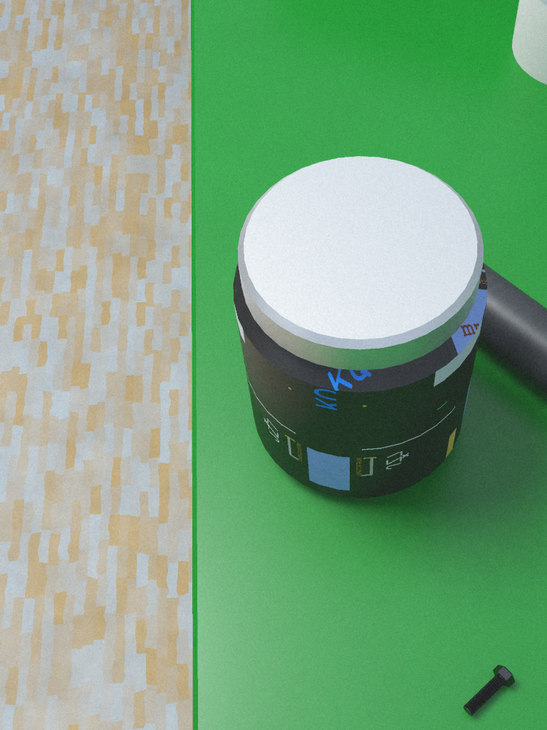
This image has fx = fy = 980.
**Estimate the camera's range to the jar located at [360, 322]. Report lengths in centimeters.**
27.3 cm

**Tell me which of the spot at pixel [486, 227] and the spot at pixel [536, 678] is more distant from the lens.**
the spot at pixel [486, 227]

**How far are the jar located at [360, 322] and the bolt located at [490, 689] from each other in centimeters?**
12.8 cm

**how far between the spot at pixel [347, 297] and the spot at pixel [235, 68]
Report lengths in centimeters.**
23.9 cm

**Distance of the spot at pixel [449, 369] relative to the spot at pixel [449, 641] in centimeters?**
9.6 cm

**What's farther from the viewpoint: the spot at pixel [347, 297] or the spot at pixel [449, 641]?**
the spot at pixel [449, 641]

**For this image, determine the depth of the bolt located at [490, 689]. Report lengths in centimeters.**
31.0 cm

